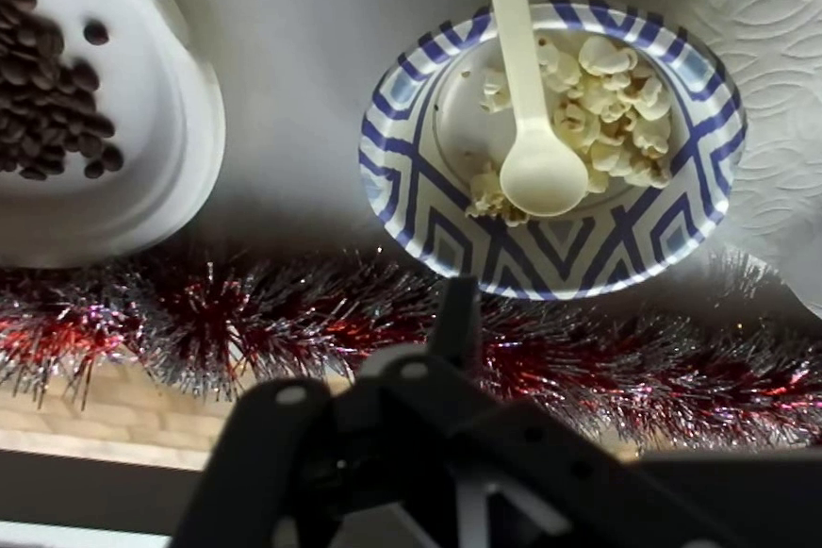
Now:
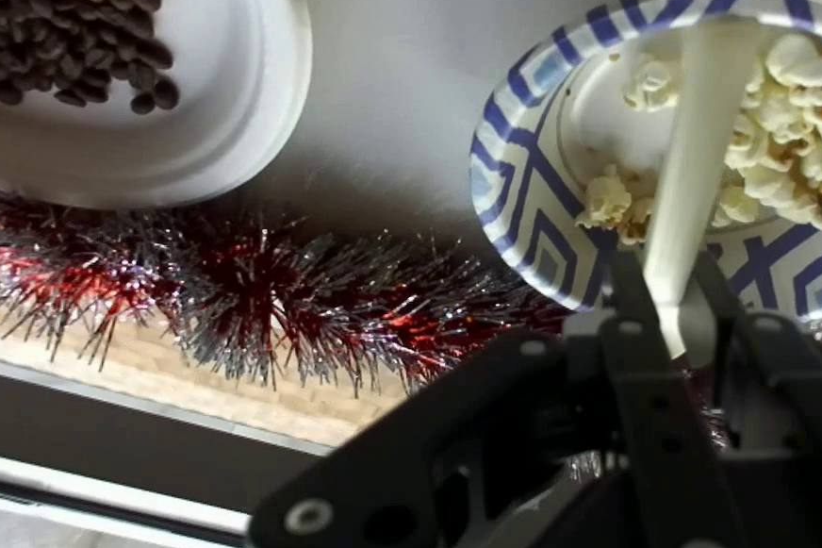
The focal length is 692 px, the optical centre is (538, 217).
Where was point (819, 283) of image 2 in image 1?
[668, 232]
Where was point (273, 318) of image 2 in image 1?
[230, 342]
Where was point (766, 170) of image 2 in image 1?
[603, 145]
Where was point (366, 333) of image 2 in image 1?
[308, 338]
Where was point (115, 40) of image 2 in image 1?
[65, 119]
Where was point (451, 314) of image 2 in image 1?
[378, 312]
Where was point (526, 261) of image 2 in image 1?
[427, 251]
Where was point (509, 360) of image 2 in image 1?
on the gripper
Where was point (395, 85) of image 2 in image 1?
[300, 123]
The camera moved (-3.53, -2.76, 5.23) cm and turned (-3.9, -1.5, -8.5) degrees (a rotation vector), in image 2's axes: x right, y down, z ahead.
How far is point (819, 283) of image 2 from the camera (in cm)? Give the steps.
In image 1: (668, 232)
Lens distortion: small
Without the rotation = (668, 232) rotated by (3.9, 1.5, 8.5) degrees = (687, 206)
Parallax in x = 687 − 819 = -132 px
Pixels from centre = 687 − 538 = 149 px
Depth = (focal length × move right − pixels from centre × move ahead) / parallax = (692 × (-3.53) − 149 × 5.23) / (-132) = (-2442.76 − 779.27) / (-132) = -3222.03 / (-132) = 24.4 cm
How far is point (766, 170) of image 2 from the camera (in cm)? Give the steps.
In image 1: (603, 145)
Lens distortion: small
Without the rotation = (603, 145) rotated by (3.9, 1.5, 8.5) degrees = (636, 109)
Parallax in x = 636 − 766 = -130 px
Pixels from centre = 636 − 538 = 98 px
Depth = (focal length × move right − pixels from centre × move ahead) / parallax = (692 × (-3.53) − 98 × 5.23) / (-130) = (-2442.76 − 512.54) / (-130) = -2955.3 / (-130) = 22.7 cm
